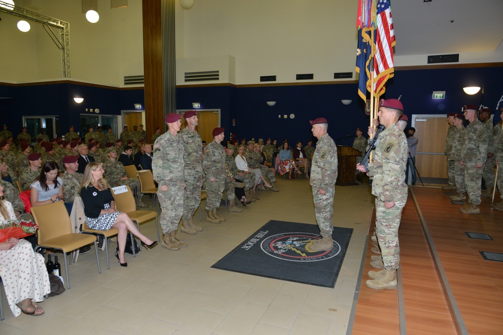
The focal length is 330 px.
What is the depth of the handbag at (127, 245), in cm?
444.5
